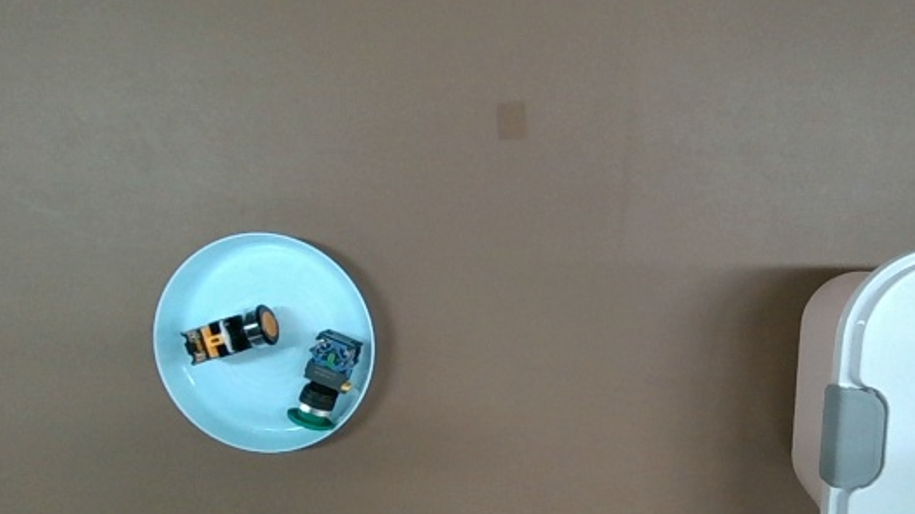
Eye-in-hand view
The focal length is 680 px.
**How far from the camera would you say the light blue plate is? Tell me briefly.**
57.9cm or so.

**To pick up the light blue plate, how wide is it across? Tell me briefly.**
18.4cm

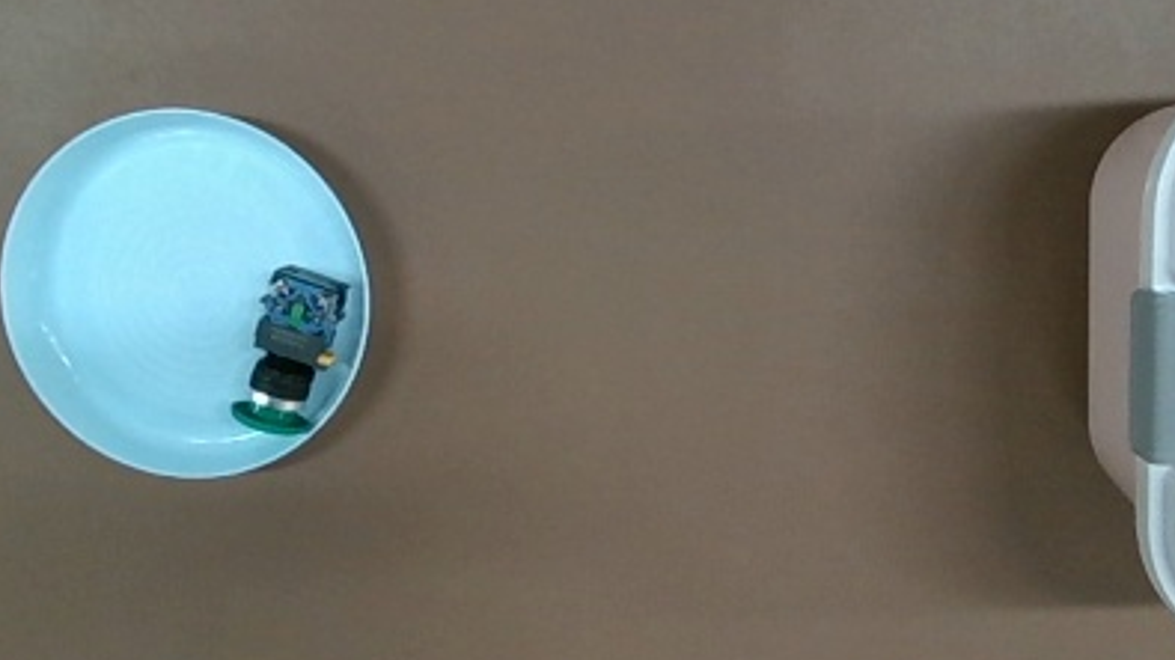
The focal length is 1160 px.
**How far from the camera would you say the light blue plate is? Tell me briefly.**
58.0cm or so.

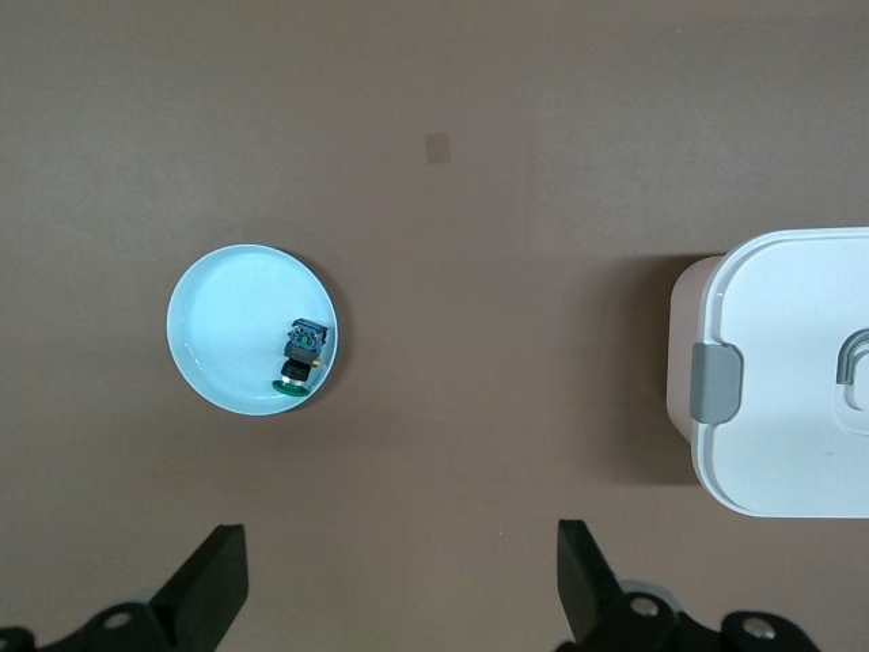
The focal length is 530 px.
**How far from the camera would you say the light blue plate is? Tell me briefly.**
57.3cm or so.

